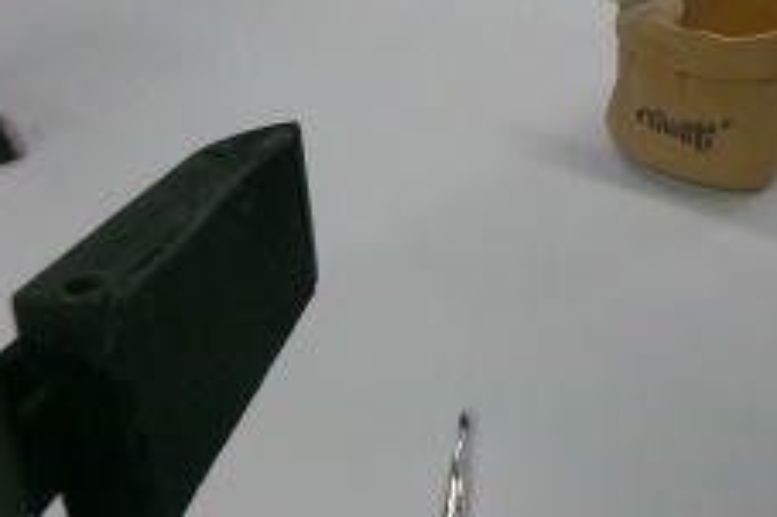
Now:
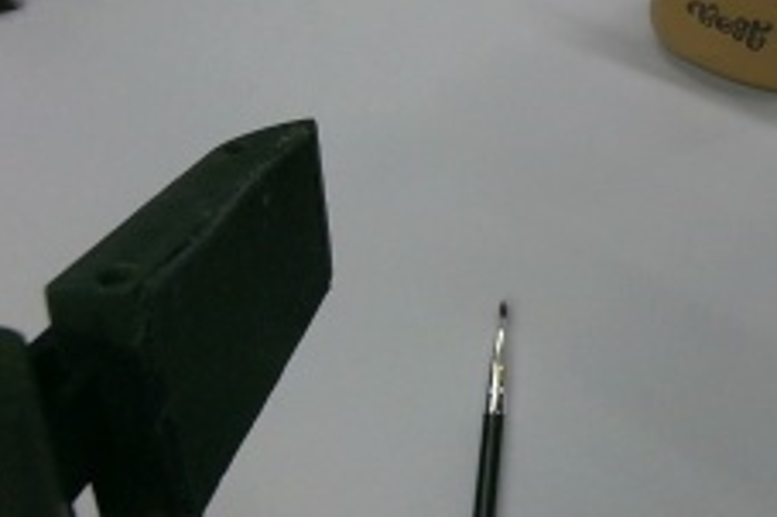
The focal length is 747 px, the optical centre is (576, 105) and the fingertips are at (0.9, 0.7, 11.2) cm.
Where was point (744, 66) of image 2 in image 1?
[697, 168]
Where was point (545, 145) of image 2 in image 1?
[510, 256]
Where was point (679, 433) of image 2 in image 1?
out of view
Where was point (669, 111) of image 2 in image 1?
[631, 215]
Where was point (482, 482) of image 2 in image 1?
out of view
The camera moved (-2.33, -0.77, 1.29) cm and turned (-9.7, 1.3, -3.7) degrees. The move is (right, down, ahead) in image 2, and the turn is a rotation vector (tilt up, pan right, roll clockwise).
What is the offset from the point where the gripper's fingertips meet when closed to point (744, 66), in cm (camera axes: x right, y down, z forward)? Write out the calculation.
Same point in image 1: (697, 168)
Lens distortion: small
Without the rotation = (697, 168) rotated by (9.7, -1.3, 3.7) degrees = (679, 48)
Disparity in x = 679 - 744 = -65 px
Pixels from centre = 679 - 576 = 103 px
Depth = (focal length * move right - pixels from centre * move ahead) / disparity = (747 * (-2.33) - 103 * 1.29) / (-65) = (-1740.51 - 132.87) / (-65) = -1873.38 / (-65) = 28.8 cm
Right of the camera = (x - centre x) * depth / focal length = (744 - 576) * 28.8 / 747 = 6.5 cm
Down from the camera = (y - centre y) * depth / focal length = (66 - 105) * 28.8 / 747 = -1.5 cm
Offset = (right, down, depth) - fingertips = (6.5, -1.5, 28.8) - (0.9, 0.7, 11.2) = (5.6, -2.2, 17.6) cm
Between the fingers? no
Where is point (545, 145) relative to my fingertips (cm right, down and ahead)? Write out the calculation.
Same point in image 1: (510, 256)
Lens distortion: small
Without the rotation = (510, 256) rotated by (9.7, -1.3, 3.7) degrees = (489, 123)
Disparity in x = 489 - 545 = -56 px
Pixels from centre = 489 - 576 = -87 px
Depth = (focal length * move right - pixels from centre * move ahead) / disparity = (747 * (-2.33) - (-87) * 1.29) / (-56) = (-1740.51 - (-112.23)) / (-56) = -1628.28 / (-56) = 29.1 cm
Right of the camera = (x - centre x) * depth / focal length = (545 - 576) * 29.1 / 747 = -1.2 cm
Down from the camera = (y - centre y) * depth / focal length = (145 - 105) * 29.1 / 747 = 1.6 cm
Offset = (right, down, depth) - fingertips = (-1.2, 1.6, 29.1) - (0.9, 0.7, 11.2) = (-2.1, 0.9, 17.9) cm
Between the fingers? no
